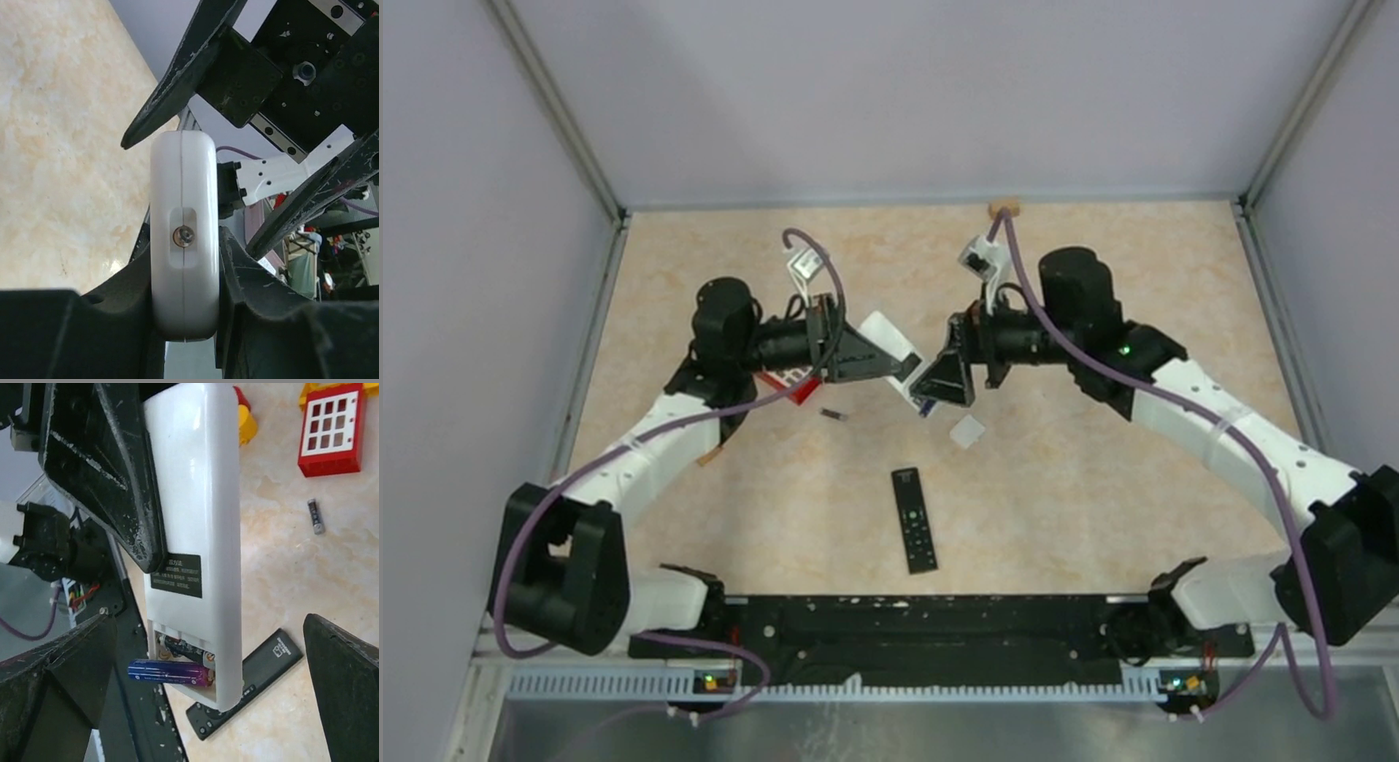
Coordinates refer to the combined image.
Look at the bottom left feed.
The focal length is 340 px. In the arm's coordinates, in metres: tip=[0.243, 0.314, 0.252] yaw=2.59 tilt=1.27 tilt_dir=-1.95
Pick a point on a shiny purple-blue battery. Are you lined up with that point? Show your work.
Shiny purple-blue battery: pixel (170, 672)
Where the gripper would land if it went straight down: (207, 621)
Offset right in the picture ≈ -0.020 m
Offset up in the picture ≈ -0.021 m
Picture right, in the arm's axes = (cos(yaw), sin(yaw)) = (cos(2.59), sin(2.59)) = (-0.852, 0.524)
Picture up, in the arm's axes = (-sin(yaw), cos(yaw)) = (-0.524, -0.852)
Move = offset right × picture right + offset up × picture up = -0.020 × (-0.852, 0.524) + (-0.021) × (-0.524, -0.852) = (0.028, 0.007) m
New position = tip + move = (0.243, 0.314) + (0.028, 0.007) = (0.271, 0.321) m
Length of the move = √(0.028² + 0.007²) = 0.029 m
Lined up (within 0.02 m)? 0.029 ≥ 0.02, so no
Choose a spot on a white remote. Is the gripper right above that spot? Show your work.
White remote: pixel (198, 485)
Where the gripper would land if it went straight down: (207, 621)
Offset right in the picture ≈ 0.017 m (as if seen from straight overhead; perspective puts the point's pixel left of the landing spot)
Offset up in the picture ≈ 0.041 m
Picture right, in the arm's axes = (cos(yaw), sin(yaw)) = (cos(2.59), sin(2.59)) = (-0.852, 0.524)
Picture up, in the arm's axes = (-sin(yaw), cos(yaw)) = (-0.524, -0.852)
Move = offset right × picture right + offset up × picture up = 0.017 × (-0.852, 0.524) + 0.041 × (-0.524, -0.852) = (-0.036, -0.026) m
New position = tip + move = (0.243, 0.314) + (-0.036, -0.026) = (0.207, 0.288) m
Length of the move = √((-0.036)² + (-0.026)²) = 0.044 m
Lined up (within 0.02 m)? 0.044 ≥ 0.02, so no
